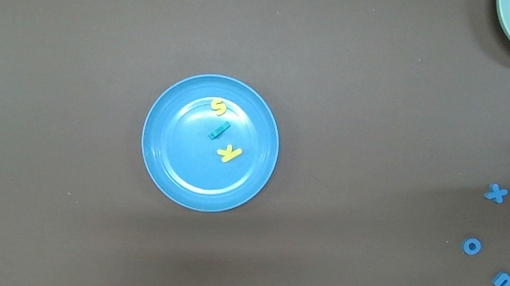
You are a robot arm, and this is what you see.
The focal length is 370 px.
From the viewpoint of this photo, the blue plate near (185, 131) is 550 mm away.
The blue plate near (185, 131) is roughly 198 mm across.
